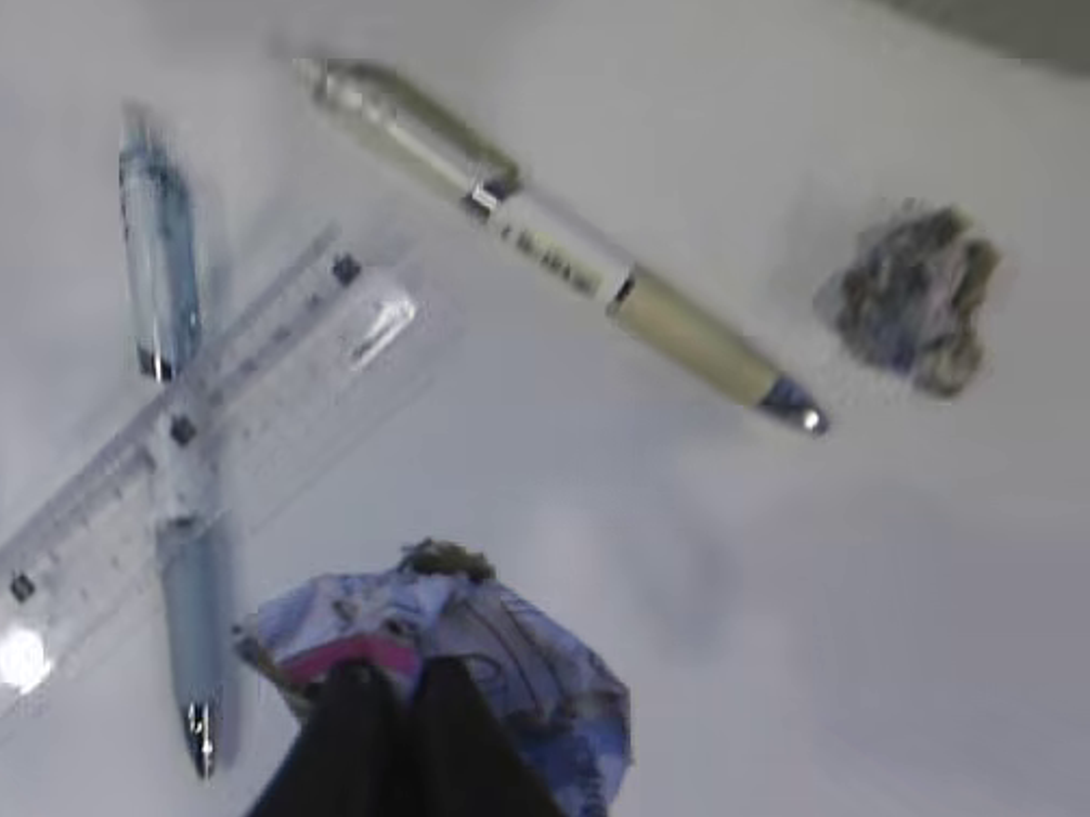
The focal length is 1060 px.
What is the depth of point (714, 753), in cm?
23.7
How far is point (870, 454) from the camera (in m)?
0.240
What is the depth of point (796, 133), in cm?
24.6
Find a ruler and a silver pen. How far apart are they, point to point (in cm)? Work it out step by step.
Ruler: pixel (341, 341), depth ≈ 24.6 cm
Silver pen: pixel (365, 96), depth ≈ 24.2 cm
Offset in the image plane ≈ 5.5 cm
Depth offset = 24.6 - 24.2 = 0.4 cm
Total distance = sqrt(offset in the image plane^2 + depth offset^2) = sqrt(5.5^2 + 0.4^2) = 5.5 cm
